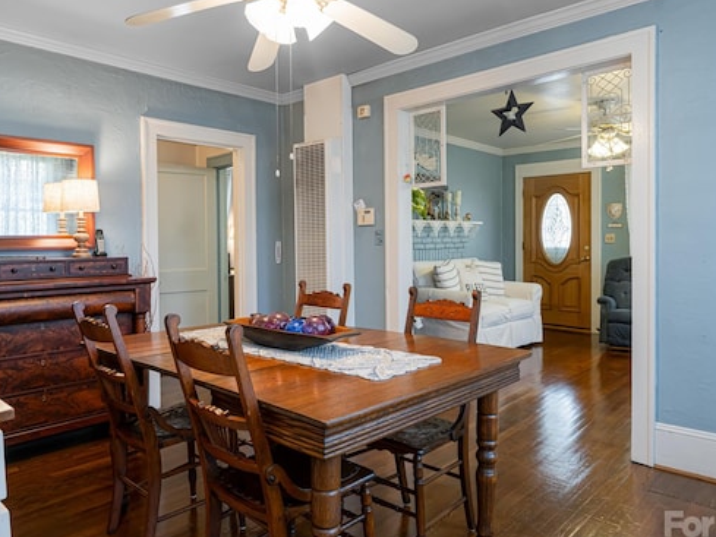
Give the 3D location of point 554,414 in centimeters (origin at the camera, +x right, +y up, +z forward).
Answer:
(132, -99, 369)

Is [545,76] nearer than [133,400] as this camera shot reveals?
No

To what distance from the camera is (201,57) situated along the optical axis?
149 inches

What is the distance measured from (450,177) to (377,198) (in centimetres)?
310

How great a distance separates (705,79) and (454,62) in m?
1.47

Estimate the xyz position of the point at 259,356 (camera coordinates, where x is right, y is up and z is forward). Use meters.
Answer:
(-0.36, -0.33, 2.00)

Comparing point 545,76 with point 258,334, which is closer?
point 258,334

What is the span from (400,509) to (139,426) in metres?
1.01

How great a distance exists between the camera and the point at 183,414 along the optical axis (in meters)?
2.22

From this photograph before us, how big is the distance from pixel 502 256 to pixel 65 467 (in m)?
6.41

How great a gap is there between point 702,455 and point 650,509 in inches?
22.0

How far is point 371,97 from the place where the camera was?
4121 millimetres

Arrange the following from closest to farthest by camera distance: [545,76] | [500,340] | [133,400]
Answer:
[133,400] < [545,76] < [500,340]

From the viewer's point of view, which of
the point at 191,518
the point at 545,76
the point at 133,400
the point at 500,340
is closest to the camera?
the point at 133,400

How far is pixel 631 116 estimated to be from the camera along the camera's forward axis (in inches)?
115

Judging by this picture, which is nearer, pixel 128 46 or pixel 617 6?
pixel 617 6

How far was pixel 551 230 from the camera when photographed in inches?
296

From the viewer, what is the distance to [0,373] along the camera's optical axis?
2801 mm

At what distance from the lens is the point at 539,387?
14.5ft

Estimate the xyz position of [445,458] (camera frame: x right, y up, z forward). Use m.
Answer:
(0.48, -1.03, 2.94)

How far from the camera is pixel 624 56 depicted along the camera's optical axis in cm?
293

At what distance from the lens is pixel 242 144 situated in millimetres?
4475

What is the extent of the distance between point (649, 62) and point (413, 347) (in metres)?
1.96
